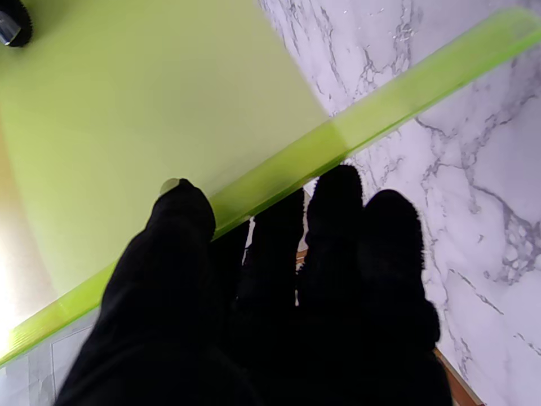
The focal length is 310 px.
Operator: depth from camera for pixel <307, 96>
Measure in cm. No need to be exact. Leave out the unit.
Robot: 15
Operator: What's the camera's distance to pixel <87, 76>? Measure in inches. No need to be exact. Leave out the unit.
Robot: 6
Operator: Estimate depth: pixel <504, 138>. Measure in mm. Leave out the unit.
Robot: 192
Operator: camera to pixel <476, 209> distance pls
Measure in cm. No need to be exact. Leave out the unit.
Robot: 23
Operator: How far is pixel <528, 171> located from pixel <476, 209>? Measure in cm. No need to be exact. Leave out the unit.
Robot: 5
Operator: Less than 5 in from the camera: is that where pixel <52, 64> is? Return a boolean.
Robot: False
